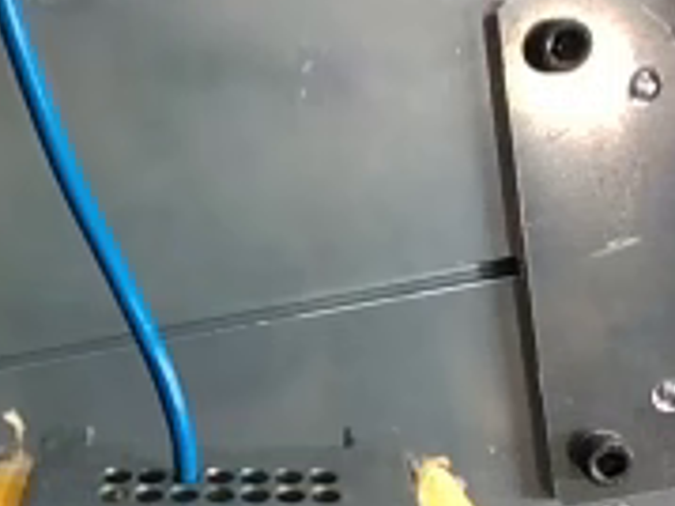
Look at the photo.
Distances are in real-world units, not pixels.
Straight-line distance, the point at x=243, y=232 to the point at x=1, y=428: 0.063 meters.
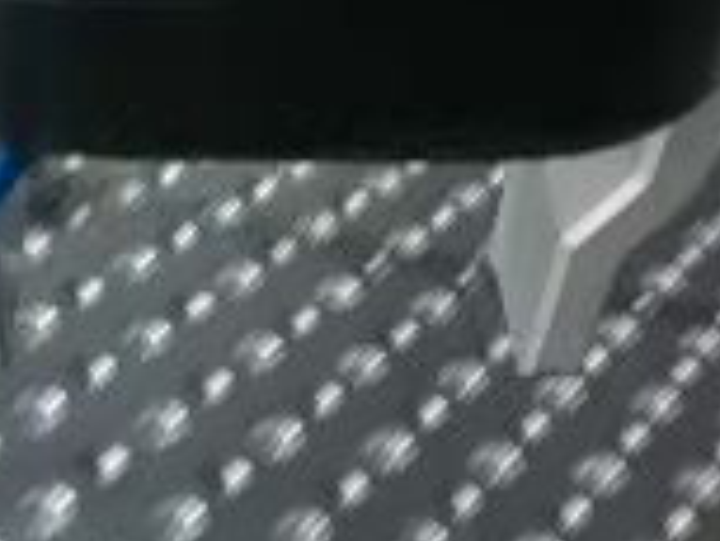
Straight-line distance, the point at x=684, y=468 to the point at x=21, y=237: 0.125 meters.
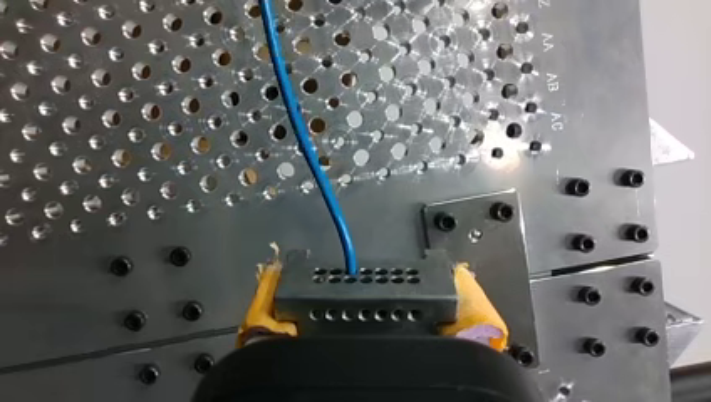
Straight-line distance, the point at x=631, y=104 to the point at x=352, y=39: 0.149 meters.
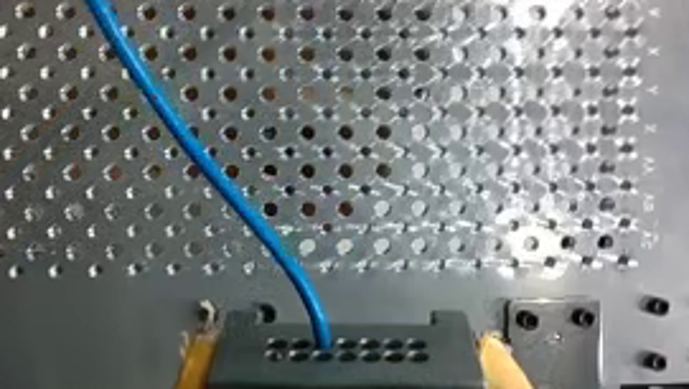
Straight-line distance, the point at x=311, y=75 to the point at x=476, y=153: 0.096 meters.
